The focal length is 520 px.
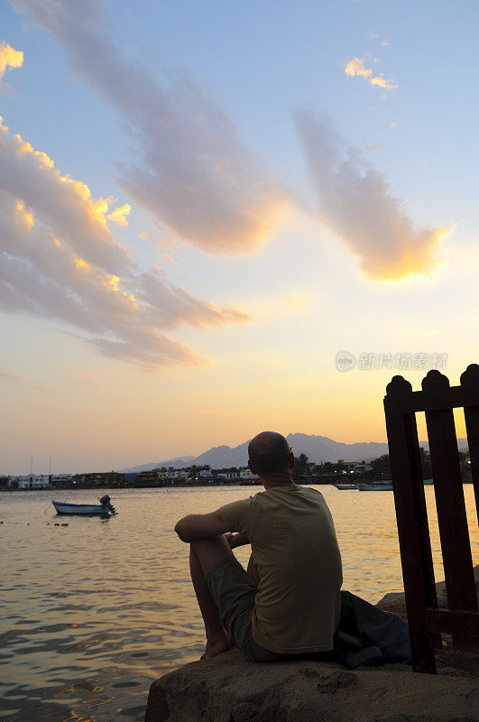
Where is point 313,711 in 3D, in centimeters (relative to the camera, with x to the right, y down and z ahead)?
(37, 175, 258)

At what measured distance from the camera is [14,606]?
9016 millimetres

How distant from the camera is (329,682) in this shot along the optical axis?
2.77 metres

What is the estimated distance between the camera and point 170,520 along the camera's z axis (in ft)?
113

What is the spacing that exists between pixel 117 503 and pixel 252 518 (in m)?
78.2

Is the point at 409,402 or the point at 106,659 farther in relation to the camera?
the point at 106,659

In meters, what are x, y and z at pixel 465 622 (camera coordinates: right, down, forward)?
(1.27, 1.47, 2.91)

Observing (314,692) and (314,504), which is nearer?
(314,692)

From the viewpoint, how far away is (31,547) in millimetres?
19906

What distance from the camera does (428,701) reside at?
241cm

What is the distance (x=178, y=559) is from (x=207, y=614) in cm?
1205

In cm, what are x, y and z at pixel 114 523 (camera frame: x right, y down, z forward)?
(-824, 1069, 3388)

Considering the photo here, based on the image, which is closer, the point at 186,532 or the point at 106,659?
the point at 186,532

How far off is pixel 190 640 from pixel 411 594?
450 centimetres

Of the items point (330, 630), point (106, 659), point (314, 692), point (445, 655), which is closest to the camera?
point (314, 692)

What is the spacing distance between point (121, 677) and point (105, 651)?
1.07 meters

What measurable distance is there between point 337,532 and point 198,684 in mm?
19742

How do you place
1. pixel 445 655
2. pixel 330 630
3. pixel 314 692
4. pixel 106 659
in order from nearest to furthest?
pixel 314 692
pixel 330 630
pixel 445 655
pixel 106 659

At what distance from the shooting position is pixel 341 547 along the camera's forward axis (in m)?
16.1

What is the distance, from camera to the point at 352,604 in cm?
365

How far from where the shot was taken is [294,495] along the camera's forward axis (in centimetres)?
338

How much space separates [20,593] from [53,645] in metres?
4.46

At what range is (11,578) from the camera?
12.4 metres
